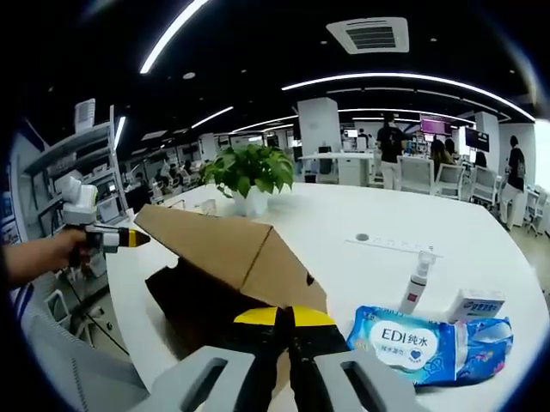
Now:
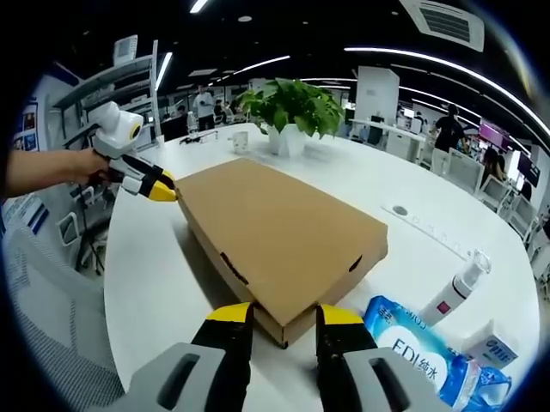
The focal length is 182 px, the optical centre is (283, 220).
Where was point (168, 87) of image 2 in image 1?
[124, 153]
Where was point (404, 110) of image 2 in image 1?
[347, 132]
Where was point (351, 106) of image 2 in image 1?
[297, 142]
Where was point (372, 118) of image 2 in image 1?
[319, 149]
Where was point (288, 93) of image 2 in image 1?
[245, 159]
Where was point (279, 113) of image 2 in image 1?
[242, 181]
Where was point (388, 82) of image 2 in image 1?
[327, 110]
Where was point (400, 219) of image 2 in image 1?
[364, 244]
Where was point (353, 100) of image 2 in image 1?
[298, 137]
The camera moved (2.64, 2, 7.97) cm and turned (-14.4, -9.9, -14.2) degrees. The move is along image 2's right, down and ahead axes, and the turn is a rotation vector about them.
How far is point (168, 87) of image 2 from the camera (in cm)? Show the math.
Same point in image 1: (124, 153)
Lens distortion: too large to triangulate
Depth: about 389.0 cm
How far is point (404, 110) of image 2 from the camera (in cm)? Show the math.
Same point in image 1: (347, 132)
Lens distortion: too large to triangulate
Depth: about 404.9 cm
